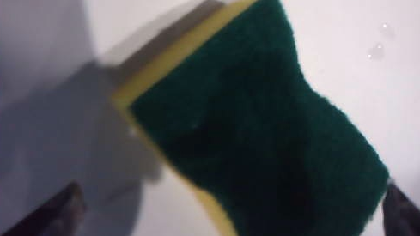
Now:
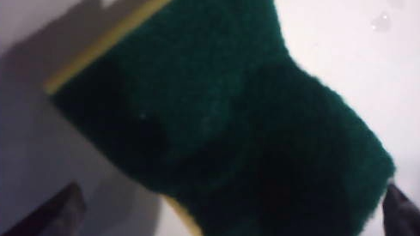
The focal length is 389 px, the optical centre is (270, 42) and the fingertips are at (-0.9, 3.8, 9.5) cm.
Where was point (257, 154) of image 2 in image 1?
[279, 160]
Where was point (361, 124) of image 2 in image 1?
[361, 138]
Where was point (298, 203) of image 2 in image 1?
[311, 204]
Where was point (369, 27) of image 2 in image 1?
[366, 55]
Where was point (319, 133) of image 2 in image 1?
[328, 144]
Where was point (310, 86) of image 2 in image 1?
[321, 105]
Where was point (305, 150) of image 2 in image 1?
[317, 159]
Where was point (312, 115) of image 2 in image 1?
[322, 130]
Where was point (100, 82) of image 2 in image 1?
[165, 96]
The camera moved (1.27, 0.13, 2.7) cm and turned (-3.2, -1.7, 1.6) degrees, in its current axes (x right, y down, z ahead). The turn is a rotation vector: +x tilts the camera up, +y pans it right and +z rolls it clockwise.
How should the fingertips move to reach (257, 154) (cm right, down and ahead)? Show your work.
Same point in image 1: (279, 160)
Lens distortion: small
With the camera's turn undone = (279, 160) rotated by (3.2, 1.7, -1.6) degrees = (293, 136)
Disparity in x = 293 - 257 = 36 px
Pixels from centre = 293 - 270 = 23 px
Depth = (focal length * move right - pixels from centre * move ahead) / disparity = (389 * 1.27 - 23 * 2.7) / 36 = (494.03 - 62.1) / 36 = 431.93 / 36 = 12.0 cm
Right of the camera = (x - centre x) * depth / focal length = (257 - 270) * 12.0 / 389 = -0.4 cm
Down from the camera = (y - centre y) * depth / focal length = (154 - 42) * 12.0 / 389 = 3.5 cm
From the fingertips = (right, down, depth) - fingertips = (-0.4, 3.5, 12.0) - (-0.9, 3.8, 9.5) = (0.5, -0.3, 2.5) cm
If I closed now, would that point be between the fingertips? no
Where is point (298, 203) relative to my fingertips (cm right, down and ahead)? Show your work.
Same point in image 1: (311, 204)
Lens distortion: small
With the camera's turn undone = (311, 204) rotated by (3.2, 1.7, -1.6) degrees = (326, 178)
Disparity in x = 326 - 298 = 28 px
Pixels from centre = 326 - 270 = 56 px
Depth = (focal length * move right - pixels from centre * move ahead) / disparity = (389 * 1.27 - 56 * 2.7) / 28 = (494.03 - 151.2) / 28 = 342.83 / 28 = 12.2 cm
Right of the camera = (x - centre x) * depth / focal length = (298 - 270) * 12.2 / 389 = 0.9 cm
Down from the camera = (y - centre y) * depth / focal length = (203 - 42) * 12.2 / 389 = 5.0 cm
From the fingertips = (right, down, depth) - fingertips = (0.9, 5.0, 12.2) - (-0.9, 3.8, 9.5) = (1.8, 1.2, 2.7) cm
If I closed now, would that point be between the fingertips? no
